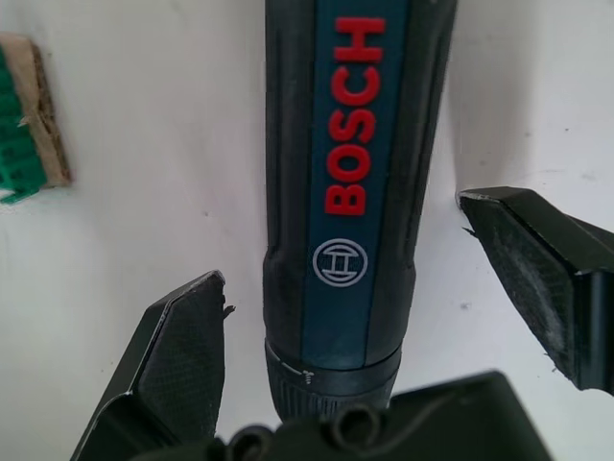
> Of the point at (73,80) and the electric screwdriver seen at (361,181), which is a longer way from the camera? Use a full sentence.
Of the point at (73,80) and the electric screwdriver seen at (361,181), the one sitting further away is the point at (73,80).
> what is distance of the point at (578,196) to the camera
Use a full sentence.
The camera is separated from the point at (578,196) by 10.0 centimeters.
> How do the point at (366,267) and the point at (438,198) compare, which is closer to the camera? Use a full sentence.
For the point at (366,267) versus the point at (438,198), closer to the camera is the point at (366,267).
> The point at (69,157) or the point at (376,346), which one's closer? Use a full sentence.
Of the point at (69,157) and the point at (376,346), the one nearer the lens is the point at (376,346).
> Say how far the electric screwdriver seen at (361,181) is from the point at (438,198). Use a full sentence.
The segment joining the electric screwdriver seen at (361,181) and the point at (438,198) has a length of 4.2 centimeters.
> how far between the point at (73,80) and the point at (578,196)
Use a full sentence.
From the point at (73,80) to the point at (578,196) it is 13.9 centimeters.
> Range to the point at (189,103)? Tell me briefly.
The point at (189,103) sits 9.7 centimeters from the camera.
